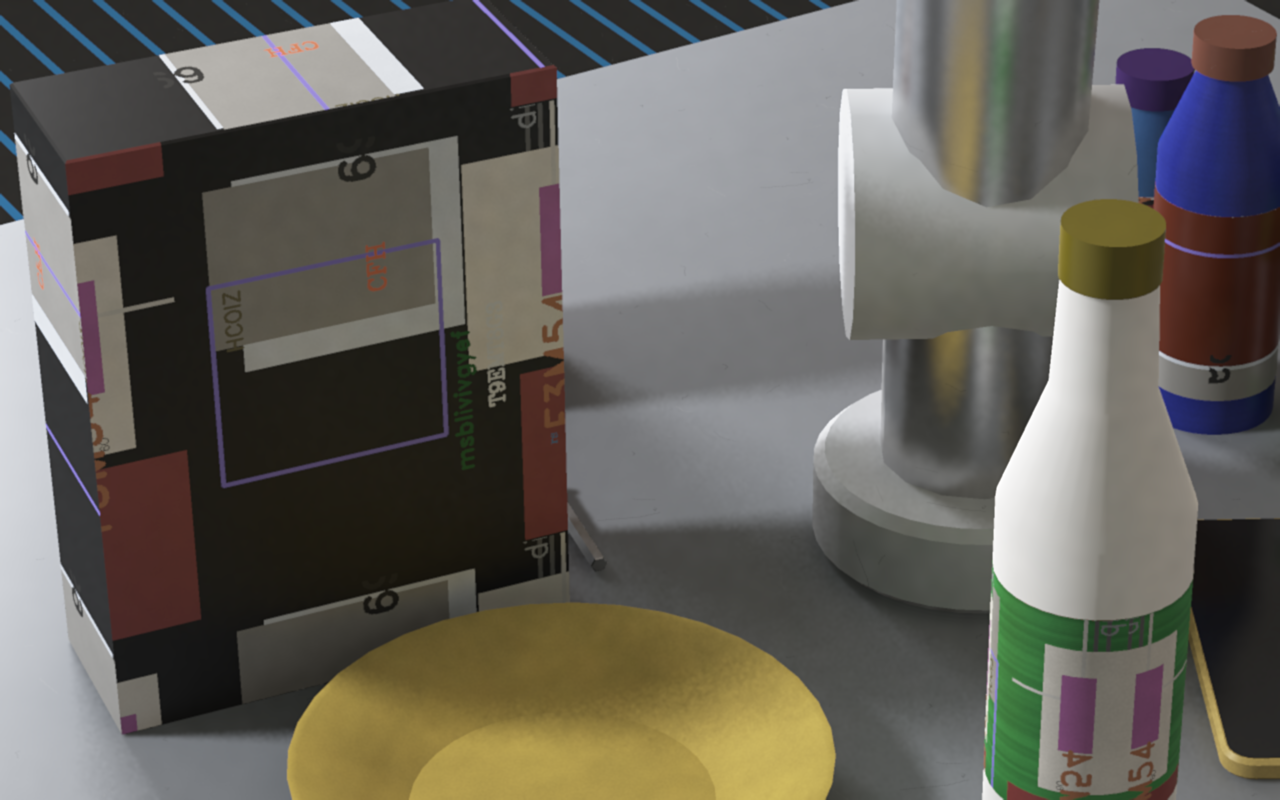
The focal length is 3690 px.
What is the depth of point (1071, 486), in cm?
107.4
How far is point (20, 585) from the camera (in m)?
1.321
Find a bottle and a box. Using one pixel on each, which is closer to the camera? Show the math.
Bottle: at (1094, 541), depth ≈ 107.4 cm
Box: at (297, 348), depth ≈ 119.8 cm
Compare the depths: 107.4 < 119.8
Answer: bottle
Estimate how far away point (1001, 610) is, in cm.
110.8
